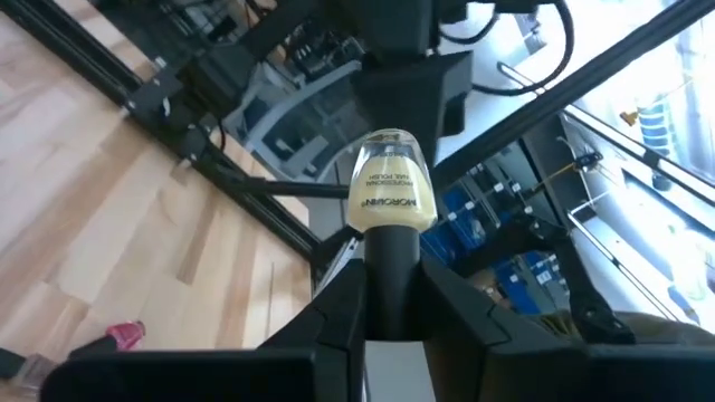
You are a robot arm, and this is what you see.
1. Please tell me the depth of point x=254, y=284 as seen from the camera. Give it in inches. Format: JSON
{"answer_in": 21.6}
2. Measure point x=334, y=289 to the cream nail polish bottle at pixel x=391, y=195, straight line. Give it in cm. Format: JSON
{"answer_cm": 3.9}
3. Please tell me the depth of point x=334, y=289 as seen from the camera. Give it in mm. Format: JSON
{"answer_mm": 82}
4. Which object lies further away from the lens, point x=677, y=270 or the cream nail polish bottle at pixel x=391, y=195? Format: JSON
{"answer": "point x=677, y=270"}
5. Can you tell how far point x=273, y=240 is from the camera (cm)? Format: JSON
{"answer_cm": 66.9}
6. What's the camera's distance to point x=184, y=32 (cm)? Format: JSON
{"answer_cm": 246.5}
